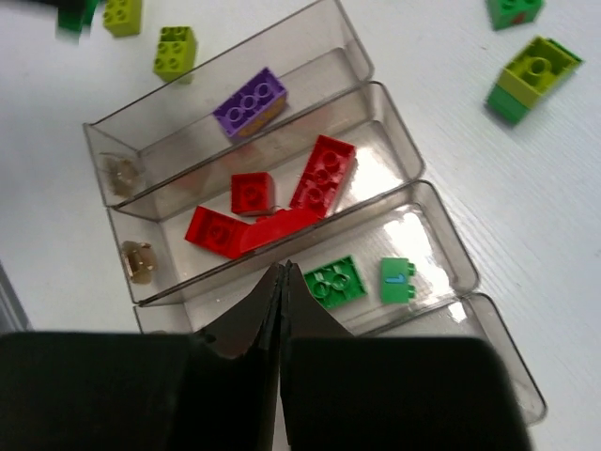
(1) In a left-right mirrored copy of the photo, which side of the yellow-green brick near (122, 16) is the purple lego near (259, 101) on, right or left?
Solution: Left.
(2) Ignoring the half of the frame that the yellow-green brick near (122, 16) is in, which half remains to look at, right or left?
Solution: Right.
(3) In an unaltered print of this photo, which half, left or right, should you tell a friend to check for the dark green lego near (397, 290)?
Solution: Right.
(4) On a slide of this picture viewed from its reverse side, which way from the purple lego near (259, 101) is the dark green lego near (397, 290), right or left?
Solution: Left.
